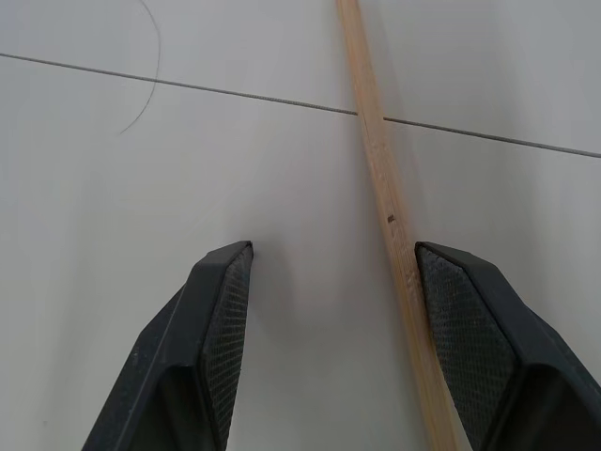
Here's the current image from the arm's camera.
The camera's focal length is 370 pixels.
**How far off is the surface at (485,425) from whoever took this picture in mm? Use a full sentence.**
The range from the camera to the surface at (485,425) is 66 mm.

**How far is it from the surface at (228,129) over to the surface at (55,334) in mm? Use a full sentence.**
The straight-line distance between the surface at (228,129) and the surface at (55,334) is 79 mm.

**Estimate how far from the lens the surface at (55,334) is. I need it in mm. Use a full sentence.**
Along the camera's viewing axis, the surface at (55,334) is 106 mm out.

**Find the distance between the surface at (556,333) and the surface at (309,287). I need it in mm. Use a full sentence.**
The distance from the surface at (556,333) to the surface at (309,287) is 57 mm.

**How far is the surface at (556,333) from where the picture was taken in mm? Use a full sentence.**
Relative to the camera, the surface at (556,333) sits at a depth of 63 mm.

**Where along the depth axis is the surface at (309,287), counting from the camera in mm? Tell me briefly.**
The camera depth at the surface at (309,287) is 102 mm.

